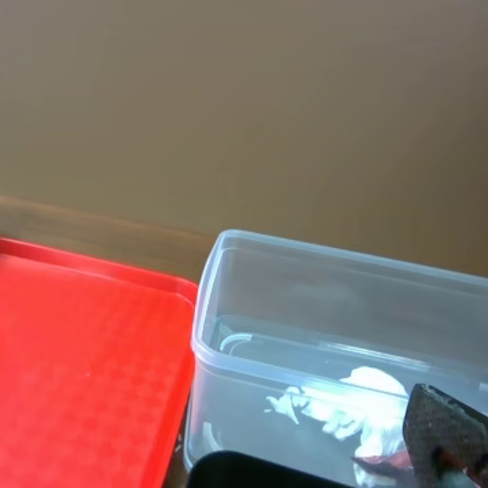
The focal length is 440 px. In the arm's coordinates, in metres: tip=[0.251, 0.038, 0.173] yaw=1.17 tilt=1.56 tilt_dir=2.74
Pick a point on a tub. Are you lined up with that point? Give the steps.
Tub: pixel (374, 339)
Going straight down, the gripper lands: below the picture
Offset right in the picture ≈ 0.193 m
Offset up in the picture ≈ 0.265 m
Picture right, in the arm's axes = (cos(yaw), sin(yaw)) = (cos(1.17), sin(1.17)) = (0.390, 0.921)
Picture up, in the arm's axes = (-sin(yaw), cos(yaw)) = (-0.921, 0.390)
Move = offset right × picture right + offset up × picture up = 0.193 × (0.390, 0.921) + 0.265 × (-0.921, 0.390) = (-0.169, 0.281) m
New position = tip + move = (0.251, 0.038) + (-0.169, 0.281) = (0.082, 0.319) m
Length of the move = √((-0.169)² + 0.281²) = 0.328 m
Lined up (within 0.02 m)? 0.328 ≥ 0.02, so no
